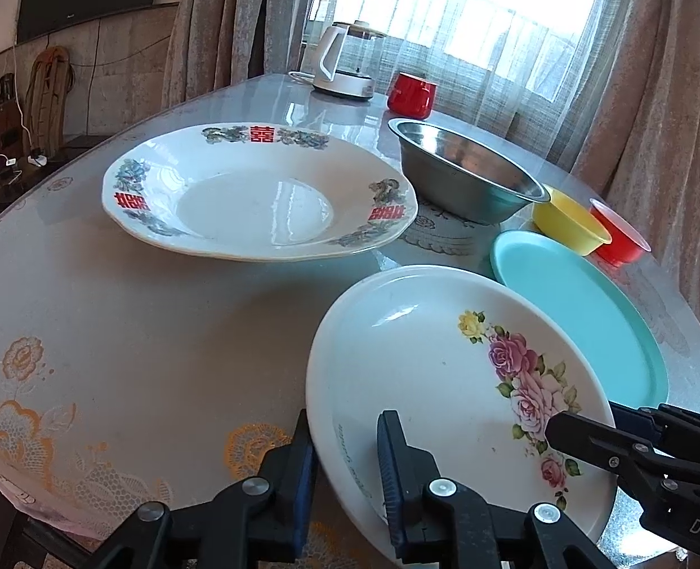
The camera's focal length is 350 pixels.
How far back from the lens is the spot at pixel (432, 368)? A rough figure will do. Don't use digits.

fifteen centimetres

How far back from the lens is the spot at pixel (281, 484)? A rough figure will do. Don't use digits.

seven centimetres

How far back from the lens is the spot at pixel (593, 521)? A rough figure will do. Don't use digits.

nine centimetres

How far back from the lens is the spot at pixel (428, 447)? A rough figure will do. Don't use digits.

thirteen centimetres

